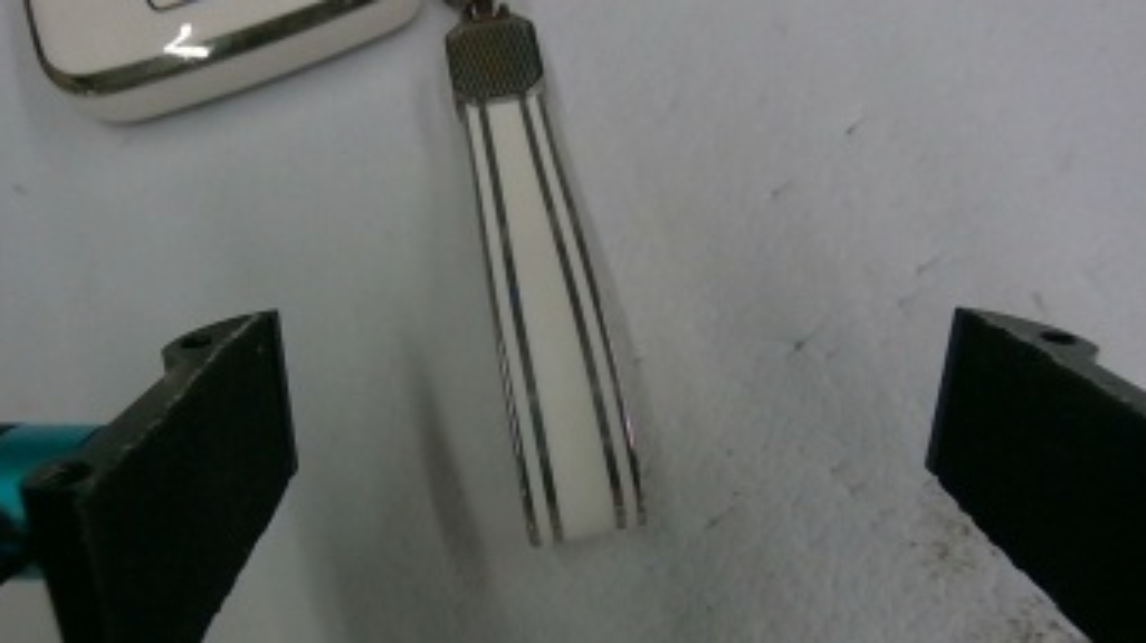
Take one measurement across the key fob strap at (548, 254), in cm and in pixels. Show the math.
Real span ≈ 1.7 cm
Edges: (488, 265), (587, 248)
Apparent span = √((587 − 488)² + (265 − 248)²) = 100 px
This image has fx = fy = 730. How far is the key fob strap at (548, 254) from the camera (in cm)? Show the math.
Distance = focal length × real span / apparent span = 730 × 1.7 / 100 = 12.4 cm
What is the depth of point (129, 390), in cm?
12.3
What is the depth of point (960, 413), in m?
0.09
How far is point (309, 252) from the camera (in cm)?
12.8
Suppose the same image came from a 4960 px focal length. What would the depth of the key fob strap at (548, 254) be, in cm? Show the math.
Distance = focal length × real span / apparent span = 4960 × 1.7 / 100 = 84.3 cm
